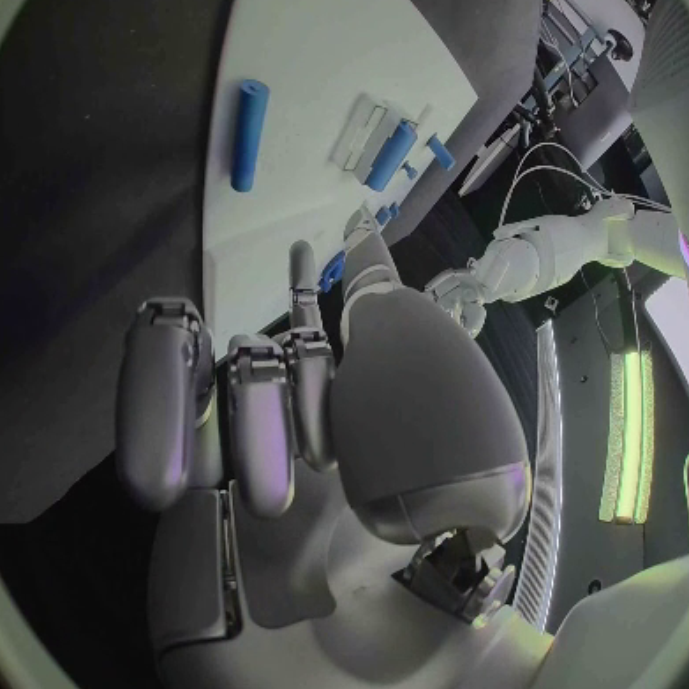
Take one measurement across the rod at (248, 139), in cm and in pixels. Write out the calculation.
Real size ≈ 4.9 cm
Opposite edges: (243, 191), (255, 79)
Size in pixels = √((255 − 243)² + (191 − 79)²) = 113 px
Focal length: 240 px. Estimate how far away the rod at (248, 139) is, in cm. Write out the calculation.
Depth = focal length × real size / size in pixels = 240 × 4.9 / 113 = 10.4 cm
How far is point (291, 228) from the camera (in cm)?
22.6
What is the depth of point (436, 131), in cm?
27.9
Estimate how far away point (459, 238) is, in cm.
194.7
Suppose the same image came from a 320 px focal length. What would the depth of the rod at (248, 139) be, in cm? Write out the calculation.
Depth = focal length × real size / size in pixels = 320 × 4.9 / 113 = 13.9 cm
